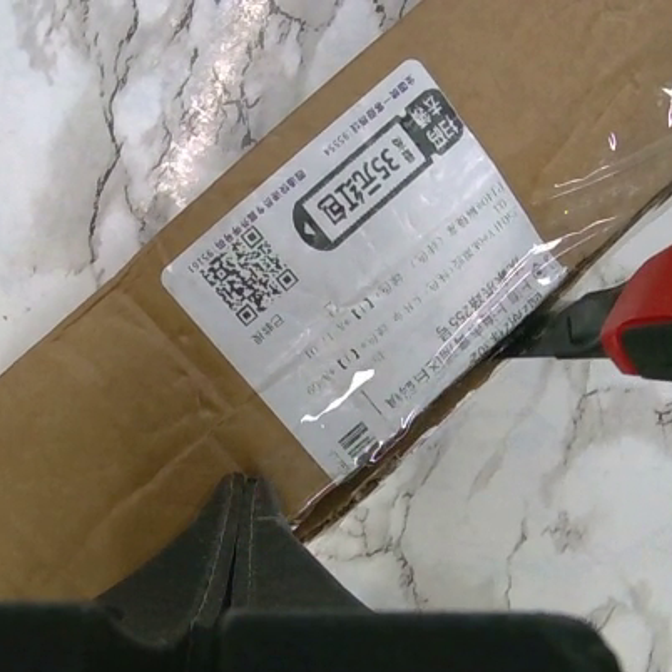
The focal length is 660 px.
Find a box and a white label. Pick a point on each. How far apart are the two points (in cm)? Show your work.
Box: at (585, 109), depth ≈ 15.0 cm
White label: at (380, 263), depth ≈ 14.7 cm
Difference across the image ≈ 6.1 cm
Depth difference = 15.0 - 14.7 = 0.3 cm
Total distance = √(difference across the image² + depth difference²) = √(6.1² + 0.3²) = 6.1 cm
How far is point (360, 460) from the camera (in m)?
0.152
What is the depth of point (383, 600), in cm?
24.0
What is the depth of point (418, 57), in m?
0.144
